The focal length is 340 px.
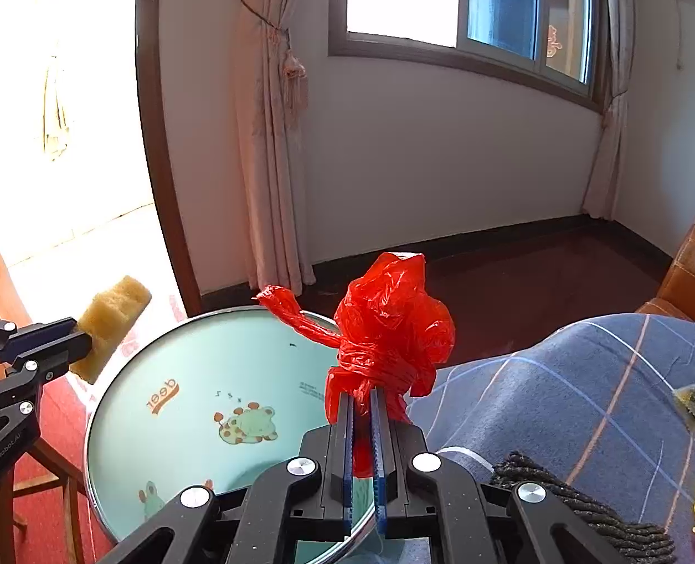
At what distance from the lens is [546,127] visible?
1.437 metres

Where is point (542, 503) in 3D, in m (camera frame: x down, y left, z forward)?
(0.047, -0.043, 0.054)

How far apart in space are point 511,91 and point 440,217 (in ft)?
2.303

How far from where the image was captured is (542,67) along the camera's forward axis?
50.90 inches

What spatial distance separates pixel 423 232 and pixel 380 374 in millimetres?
1398

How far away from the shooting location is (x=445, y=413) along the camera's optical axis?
0.782ft

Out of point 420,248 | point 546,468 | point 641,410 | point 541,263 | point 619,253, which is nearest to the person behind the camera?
point 546,468

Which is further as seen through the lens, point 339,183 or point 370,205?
point 370,205

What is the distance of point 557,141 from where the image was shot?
1.527m

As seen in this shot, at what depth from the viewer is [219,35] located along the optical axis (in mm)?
703

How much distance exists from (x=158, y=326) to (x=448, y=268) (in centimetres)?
126.5

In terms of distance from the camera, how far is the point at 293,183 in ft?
3.101

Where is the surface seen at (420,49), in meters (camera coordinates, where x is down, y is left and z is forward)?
(-0.833, -0.247, 0.990)

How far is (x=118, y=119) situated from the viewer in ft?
6.004

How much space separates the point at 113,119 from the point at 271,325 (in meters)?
2.524

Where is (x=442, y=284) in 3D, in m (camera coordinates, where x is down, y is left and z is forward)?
(0.006, -0.402, 1.410)

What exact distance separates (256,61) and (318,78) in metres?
0.251

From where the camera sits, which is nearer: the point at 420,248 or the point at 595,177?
the point at 420,248

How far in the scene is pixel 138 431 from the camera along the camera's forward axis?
0.220 meters

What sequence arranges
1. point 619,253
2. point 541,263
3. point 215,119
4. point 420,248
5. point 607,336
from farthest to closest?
1. point 619,253
2. point 541,263
3. point 420,248
4. point 215,119
5. point 607,336

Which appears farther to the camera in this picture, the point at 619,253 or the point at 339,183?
the point at 619,253

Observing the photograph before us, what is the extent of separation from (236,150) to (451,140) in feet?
2.735

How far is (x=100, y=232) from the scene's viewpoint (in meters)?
2.050
